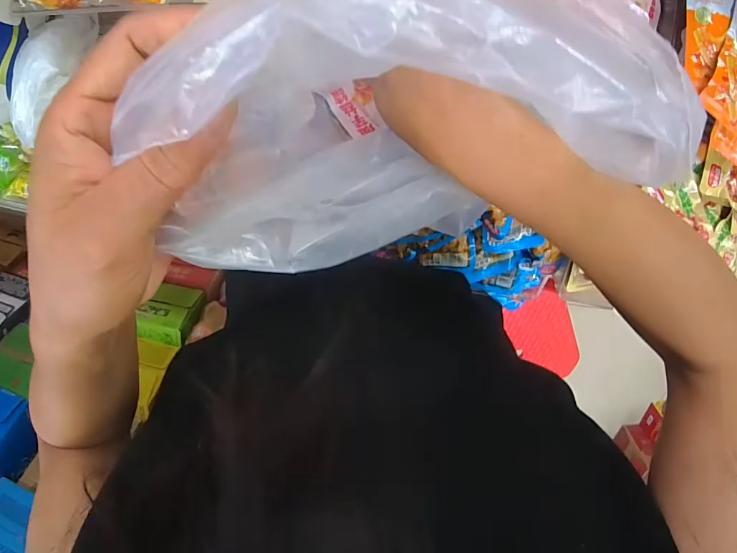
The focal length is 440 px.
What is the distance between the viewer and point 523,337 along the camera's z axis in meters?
0.945

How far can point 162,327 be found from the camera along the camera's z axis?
0.986 meters

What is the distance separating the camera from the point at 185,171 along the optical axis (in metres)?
0.109

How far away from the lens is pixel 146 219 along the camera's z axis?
11.0cm

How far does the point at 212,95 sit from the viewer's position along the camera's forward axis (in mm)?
93

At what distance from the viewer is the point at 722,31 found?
234 millimetres

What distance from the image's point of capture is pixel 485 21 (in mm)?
74

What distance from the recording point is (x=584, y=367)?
950 millimetres

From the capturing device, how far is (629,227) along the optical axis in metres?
0.204
